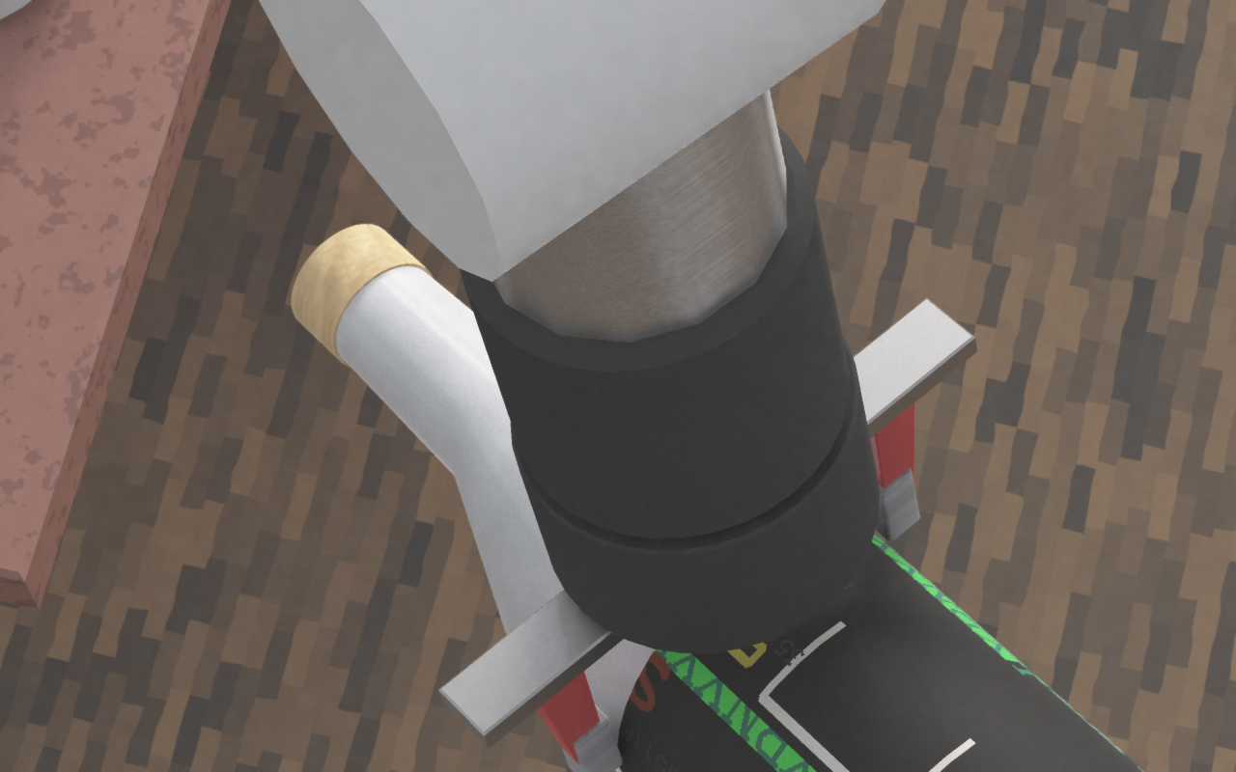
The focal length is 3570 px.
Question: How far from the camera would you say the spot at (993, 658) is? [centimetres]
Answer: about 73.5 cm

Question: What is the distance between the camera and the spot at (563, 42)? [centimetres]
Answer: about 55.2 cm

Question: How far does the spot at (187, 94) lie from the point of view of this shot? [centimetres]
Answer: about 110.1 cm

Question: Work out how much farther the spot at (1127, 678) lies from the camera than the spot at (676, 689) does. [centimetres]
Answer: about 99.5 cm

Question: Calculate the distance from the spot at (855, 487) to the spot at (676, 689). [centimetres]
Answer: about 7.1 cm

